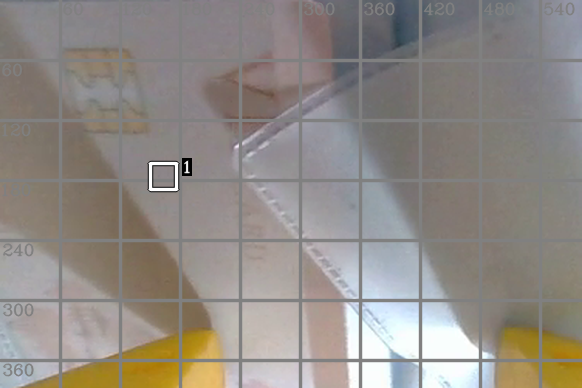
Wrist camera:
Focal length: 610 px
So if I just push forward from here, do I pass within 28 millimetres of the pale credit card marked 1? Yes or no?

no

